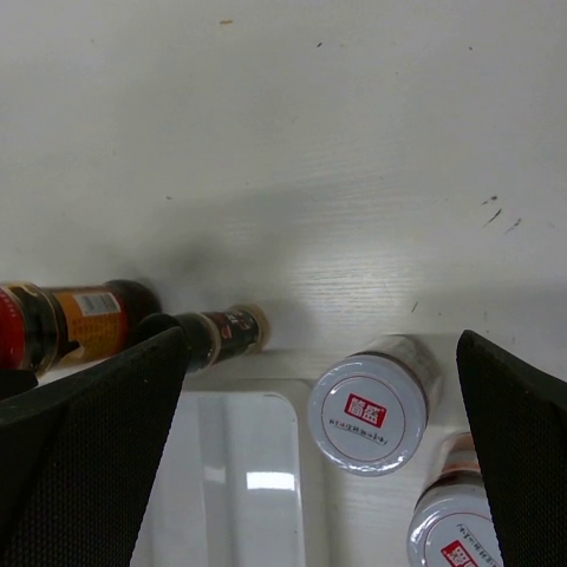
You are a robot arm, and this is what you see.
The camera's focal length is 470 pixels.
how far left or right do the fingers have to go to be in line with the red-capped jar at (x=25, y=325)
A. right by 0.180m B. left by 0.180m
B. left by 0.180m
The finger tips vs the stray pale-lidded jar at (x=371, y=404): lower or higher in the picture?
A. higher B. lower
A. higher
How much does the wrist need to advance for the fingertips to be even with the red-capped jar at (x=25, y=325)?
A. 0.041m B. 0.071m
B. 0.071m
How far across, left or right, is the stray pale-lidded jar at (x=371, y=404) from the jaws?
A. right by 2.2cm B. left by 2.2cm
A. right by 2.2cm
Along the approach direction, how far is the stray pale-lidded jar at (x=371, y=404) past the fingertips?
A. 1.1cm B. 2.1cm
B. 2.1cm
